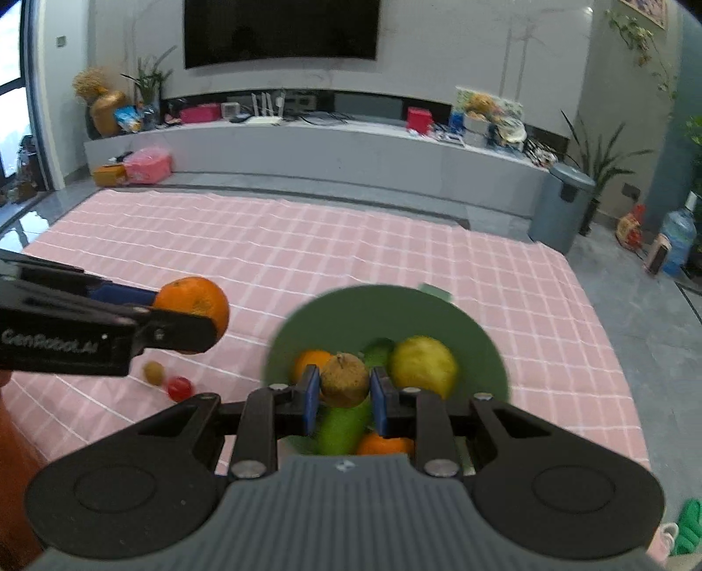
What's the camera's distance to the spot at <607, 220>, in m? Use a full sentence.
The distance between the lens and the spot at <607, 220> is 1.704 m.

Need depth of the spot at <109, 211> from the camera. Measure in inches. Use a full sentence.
The spot at <109, 211> sits 23.7 in from the camera.

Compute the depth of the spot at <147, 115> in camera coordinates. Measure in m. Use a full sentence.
The spot at <147, 115> appears at a camera distance of 1.728 m.

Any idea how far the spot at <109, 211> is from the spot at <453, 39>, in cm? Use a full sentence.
The direct distance between the spot at <109, 211> and the spot at <453, 39> works out to 175.8 cm.

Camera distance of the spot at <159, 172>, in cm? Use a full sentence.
The distance between the lens and the spot at <159, 172> is 175.0 cm.

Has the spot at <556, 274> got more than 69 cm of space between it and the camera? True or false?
False.

